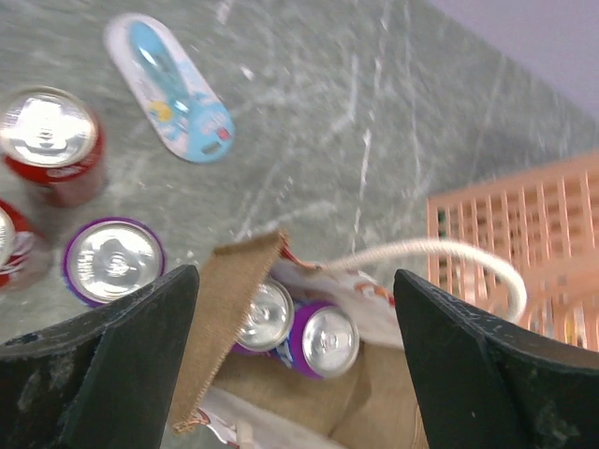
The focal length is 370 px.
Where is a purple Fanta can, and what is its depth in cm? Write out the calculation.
Location: (321, 346)
Opposite edges: (303, 374), (336, 306)
Apparent size = √((336 - 303)² + (374 - 306)²) = 76 px
True size ≈ 6.1 cm
Distance from the camera = focal length · true size / apparent size = 370 · 6.1 / 76 = 29.7 cm
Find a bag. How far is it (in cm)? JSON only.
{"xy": [258, 404], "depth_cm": 37.5}
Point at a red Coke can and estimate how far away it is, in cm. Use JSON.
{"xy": [51, 133], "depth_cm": 23.0}
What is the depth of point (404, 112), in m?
0.536
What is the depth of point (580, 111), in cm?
77.2
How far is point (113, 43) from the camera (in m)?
0.363
